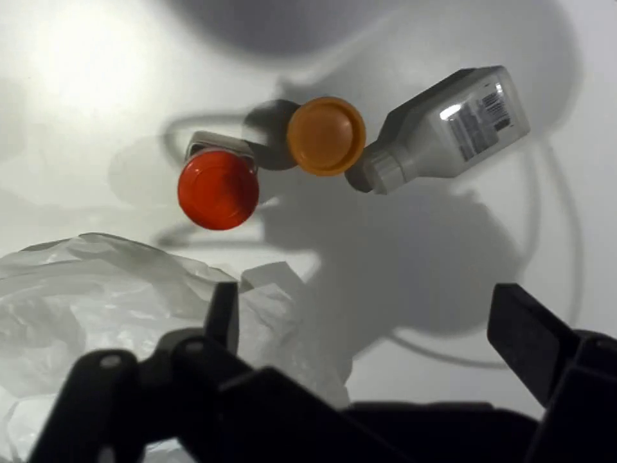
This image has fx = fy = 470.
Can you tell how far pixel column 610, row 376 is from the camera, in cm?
10.1cm from the camera.
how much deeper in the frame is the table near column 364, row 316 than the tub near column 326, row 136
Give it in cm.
Estimated 11.2cm.
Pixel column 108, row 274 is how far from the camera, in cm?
Approximately 30.3cm.
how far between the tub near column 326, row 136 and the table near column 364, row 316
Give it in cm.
My estimate is 18.1cm.
